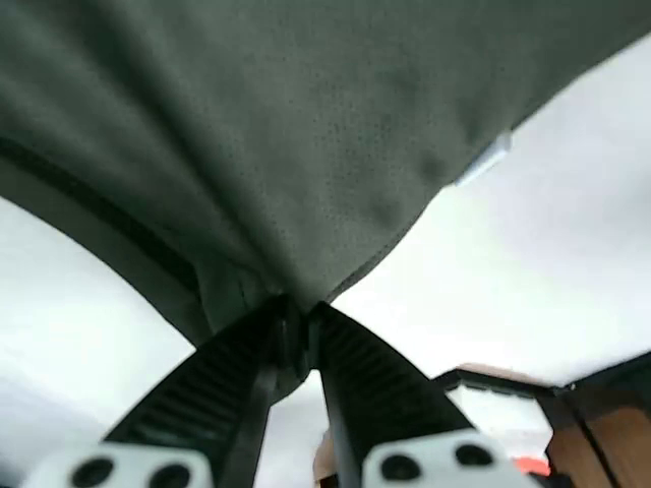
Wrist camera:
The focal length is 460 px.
Say the depth of the surface at (563, 403).
22.4 centimetres.

Does the surface at (612, 71) appear closer to the camera than the surface at (540, 315) in this picture? Answer yes or no.
Yes.

So how far away from us is the surface at (646, 344) in this picture?
20.6 centimetres.

How far does the camera sit from the surface at (53, 394)?
18.3 centimetres.

what depth is the surface at (248, 290) at
13.5 centimetres.

